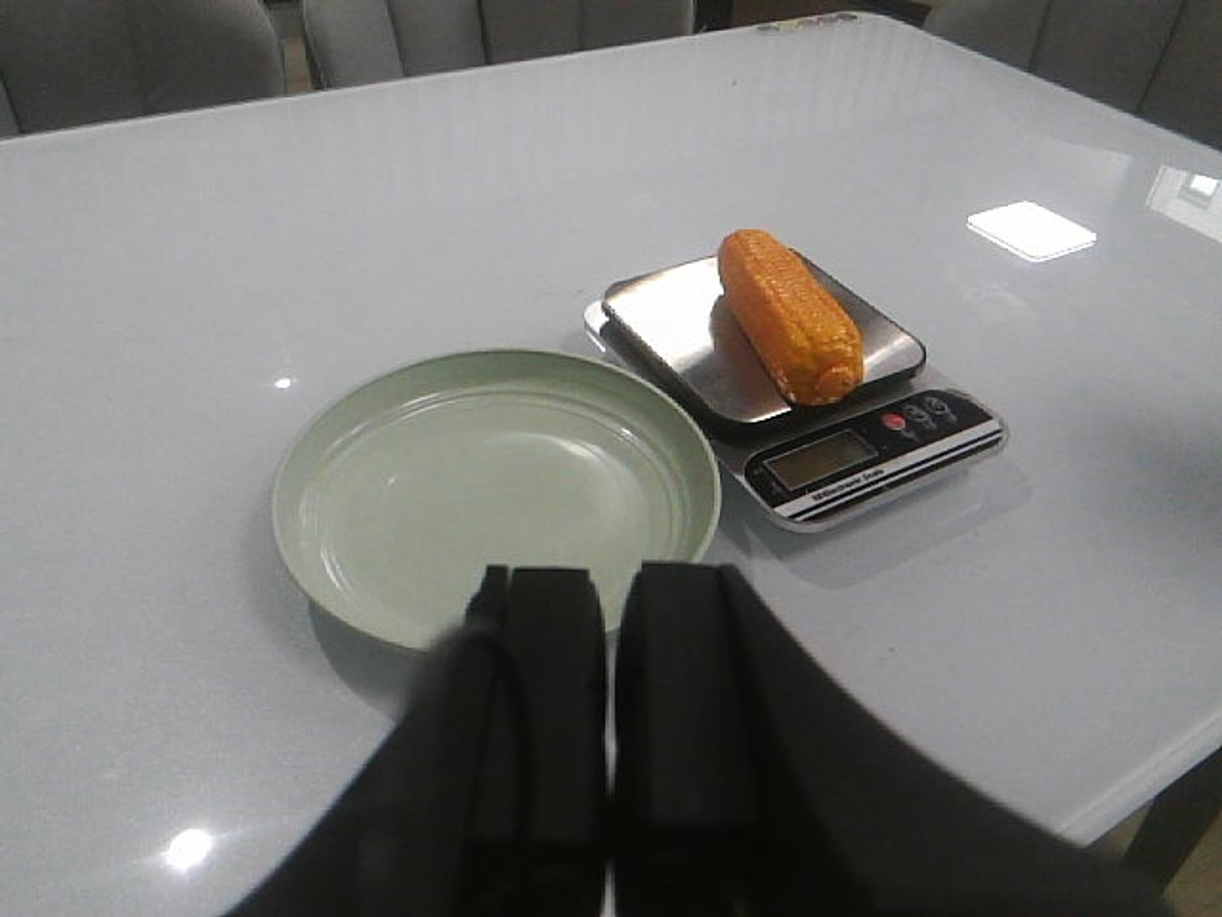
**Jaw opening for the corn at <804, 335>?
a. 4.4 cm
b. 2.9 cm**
a. 4.4 cm

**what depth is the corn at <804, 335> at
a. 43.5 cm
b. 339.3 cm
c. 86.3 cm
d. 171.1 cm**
a. 43.5 cm

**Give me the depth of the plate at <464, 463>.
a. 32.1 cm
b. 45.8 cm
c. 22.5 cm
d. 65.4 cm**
b. 45.8 cm

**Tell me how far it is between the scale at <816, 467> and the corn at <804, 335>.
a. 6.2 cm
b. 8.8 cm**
a. 6.2 cm

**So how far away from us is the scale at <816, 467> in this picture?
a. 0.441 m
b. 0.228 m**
a. 0.441 m

